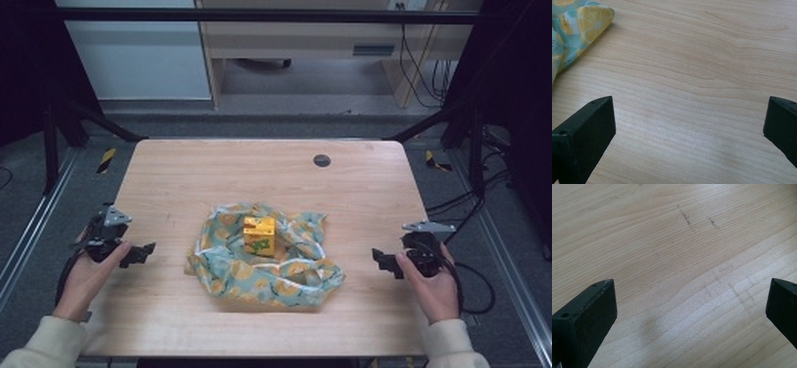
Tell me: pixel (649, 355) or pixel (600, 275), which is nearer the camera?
pixel (649, 355)
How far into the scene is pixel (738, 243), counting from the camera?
0.152 m
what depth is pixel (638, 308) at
0.137 m
